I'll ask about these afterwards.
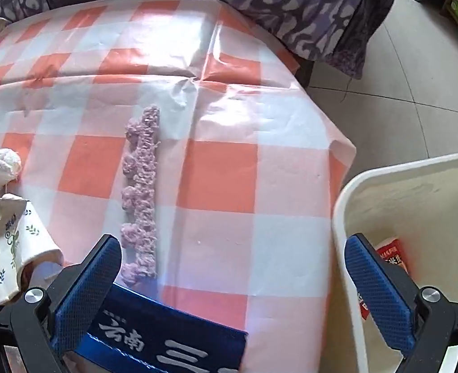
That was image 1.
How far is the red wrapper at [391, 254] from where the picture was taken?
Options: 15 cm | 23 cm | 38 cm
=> 38 cm
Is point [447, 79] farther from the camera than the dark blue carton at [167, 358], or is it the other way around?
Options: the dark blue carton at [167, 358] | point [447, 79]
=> point [447, 79]
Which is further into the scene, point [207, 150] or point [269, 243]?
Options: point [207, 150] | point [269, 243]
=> point [207, 150]
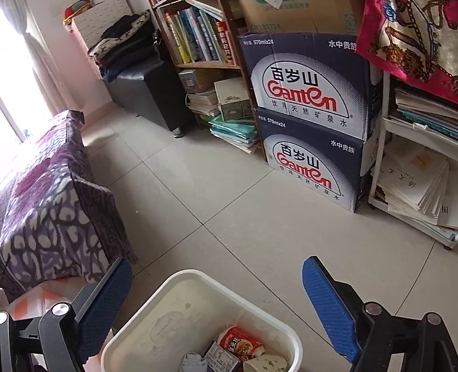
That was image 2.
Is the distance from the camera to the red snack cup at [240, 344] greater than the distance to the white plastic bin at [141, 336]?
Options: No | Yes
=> Yes
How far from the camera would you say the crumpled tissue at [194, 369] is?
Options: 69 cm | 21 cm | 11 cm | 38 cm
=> 38 cm
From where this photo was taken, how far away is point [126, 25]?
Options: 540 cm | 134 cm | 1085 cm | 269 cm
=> 134 cm
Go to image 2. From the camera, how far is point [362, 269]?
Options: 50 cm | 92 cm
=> 50 cm
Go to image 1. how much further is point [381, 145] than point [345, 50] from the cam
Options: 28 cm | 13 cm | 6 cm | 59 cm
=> 13 cm
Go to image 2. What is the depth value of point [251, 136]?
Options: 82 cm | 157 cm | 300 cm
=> 82 cm
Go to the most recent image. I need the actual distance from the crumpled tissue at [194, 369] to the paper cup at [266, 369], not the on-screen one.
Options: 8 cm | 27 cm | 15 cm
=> 15 cm
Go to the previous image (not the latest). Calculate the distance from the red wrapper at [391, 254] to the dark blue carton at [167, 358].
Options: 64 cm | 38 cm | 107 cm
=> 38 cm
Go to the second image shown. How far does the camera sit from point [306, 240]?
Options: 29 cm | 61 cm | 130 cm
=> 61 cm
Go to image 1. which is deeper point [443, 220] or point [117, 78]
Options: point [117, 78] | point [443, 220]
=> point [443, 220]
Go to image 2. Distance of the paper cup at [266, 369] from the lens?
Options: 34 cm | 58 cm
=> 34 cm
